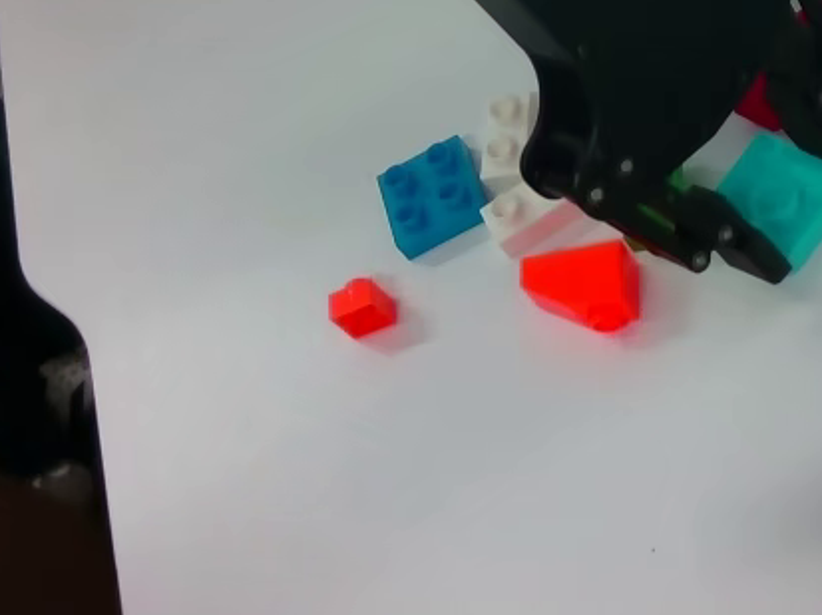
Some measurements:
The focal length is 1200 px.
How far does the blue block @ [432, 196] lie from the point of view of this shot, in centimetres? 38.5 centimetres.
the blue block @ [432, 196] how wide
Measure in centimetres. 3.2 centimetres.
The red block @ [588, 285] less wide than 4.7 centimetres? Yep.
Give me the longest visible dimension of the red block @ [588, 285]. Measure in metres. 0.033 metres.
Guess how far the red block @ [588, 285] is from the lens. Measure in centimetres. 33.8 centimetres.
